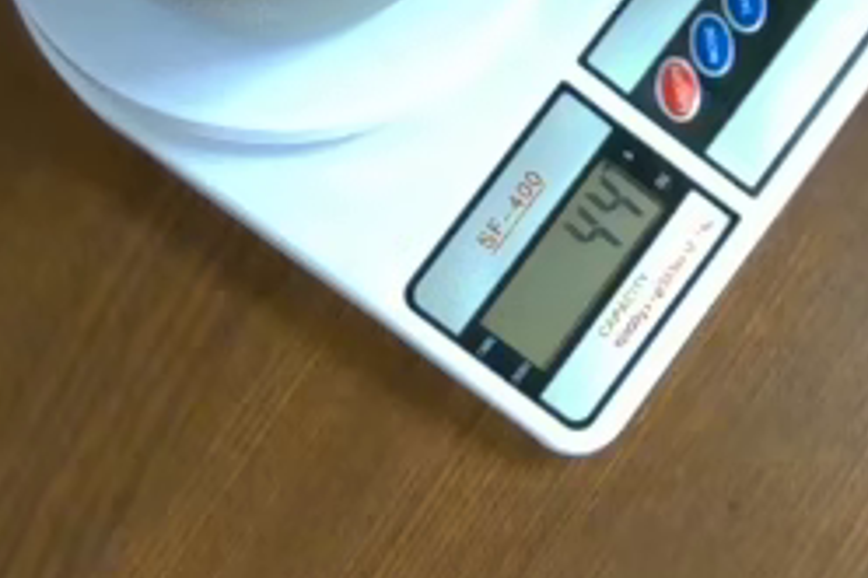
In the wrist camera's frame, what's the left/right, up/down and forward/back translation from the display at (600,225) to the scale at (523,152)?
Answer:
0.019 m to the left, 0.018 m up, 0.001 m back
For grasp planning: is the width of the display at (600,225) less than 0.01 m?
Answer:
no
